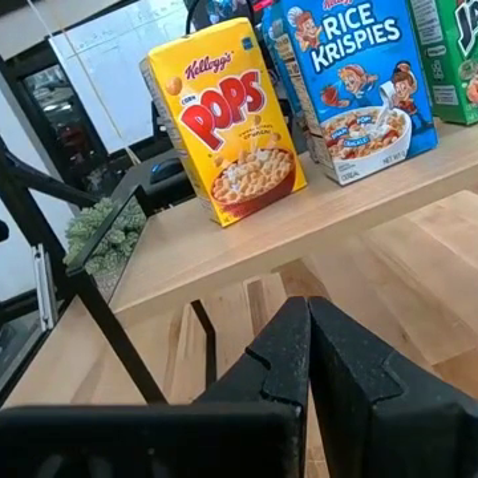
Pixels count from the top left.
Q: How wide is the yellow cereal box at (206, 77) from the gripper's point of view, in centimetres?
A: 8 cm, roughly.
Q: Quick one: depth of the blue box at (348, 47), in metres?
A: Maybe 0.26 m.
